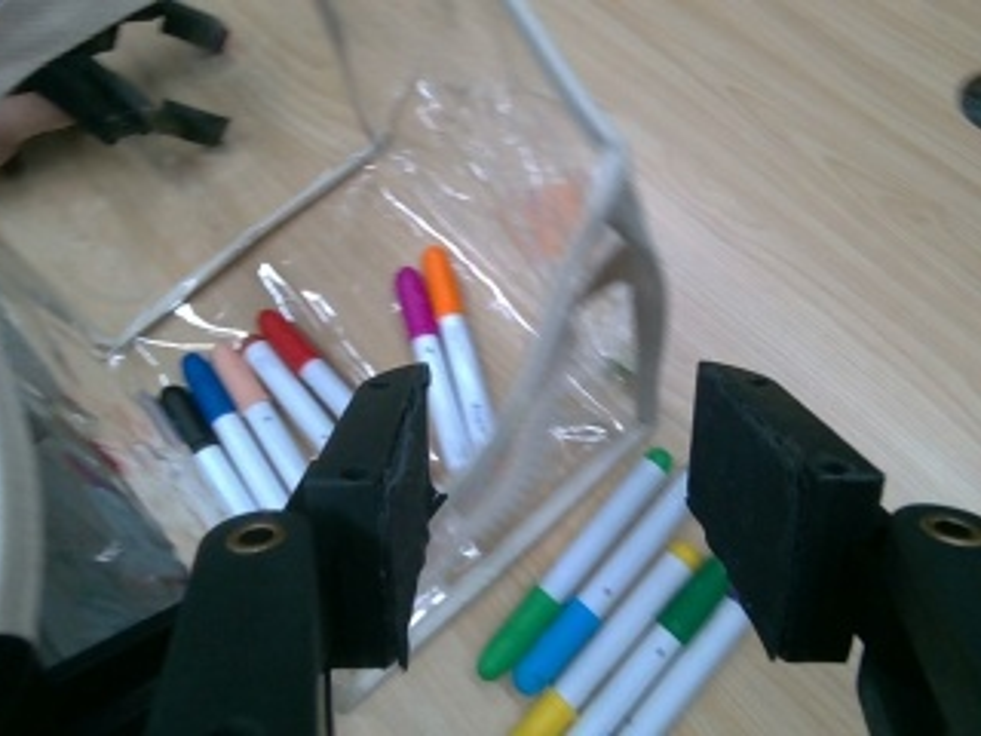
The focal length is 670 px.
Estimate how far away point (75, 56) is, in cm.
36.7
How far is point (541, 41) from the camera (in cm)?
16.0
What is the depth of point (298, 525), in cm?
6.8
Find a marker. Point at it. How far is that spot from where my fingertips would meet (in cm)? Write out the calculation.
Where the fingertips would meet: at (557, 407), depth ~ 11.2 cm
Marker: at (534, 614), depth ~ 30.2 cm
Ahead = object depth - fingertip depth = 30.2 - 11.2 = 19.0 cm
Right of the fingertips ~ 0.5 cm
Down from the fingertips ~ 10.6 cm
Distance = sqrt(ahead**2 + right**2 + down**2) = sqrt(19.0**2 + 0.5**2 + 10.6**2) = 21.8 cm
